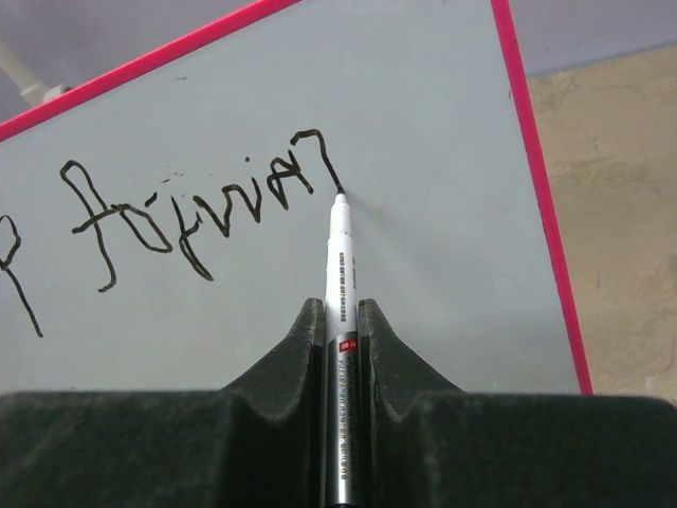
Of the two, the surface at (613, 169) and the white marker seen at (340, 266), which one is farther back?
surface at (613, 169)
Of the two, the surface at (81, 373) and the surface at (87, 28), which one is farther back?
surface at (87, 28)
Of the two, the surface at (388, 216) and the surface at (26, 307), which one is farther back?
surface at (26, 307)
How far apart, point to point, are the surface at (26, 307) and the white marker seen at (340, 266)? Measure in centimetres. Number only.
17.4
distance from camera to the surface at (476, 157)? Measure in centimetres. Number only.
17.7
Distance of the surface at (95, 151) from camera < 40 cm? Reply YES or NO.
YES
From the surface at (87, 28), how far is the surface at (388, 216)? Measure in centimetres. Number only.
59.6
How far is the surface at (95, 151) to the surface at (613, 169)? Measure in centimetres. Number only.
41.1
